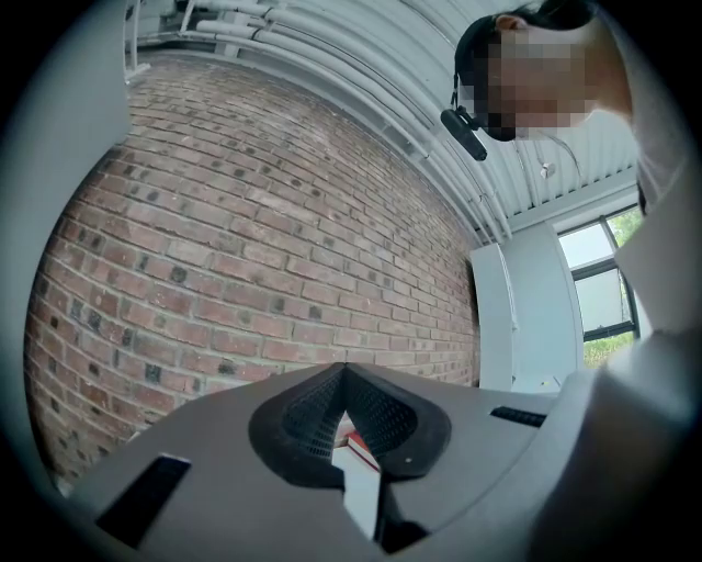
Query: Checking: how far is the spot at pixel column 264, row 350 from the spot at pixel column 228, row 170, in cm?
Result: 54.0 centimeters.
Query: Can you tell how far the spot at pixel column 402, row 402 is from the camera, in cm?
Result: 6.2 centimeters.
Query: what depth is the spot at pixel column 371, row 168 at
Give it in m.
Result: 0.815 meters.
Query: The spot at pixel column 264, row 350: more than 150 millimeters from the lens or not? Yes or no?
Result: Yes.
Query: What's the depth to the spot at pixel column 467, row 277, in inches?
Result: 51.9 inches.
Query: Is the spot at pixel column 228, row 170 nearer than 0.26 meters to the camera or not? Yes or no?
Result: No.
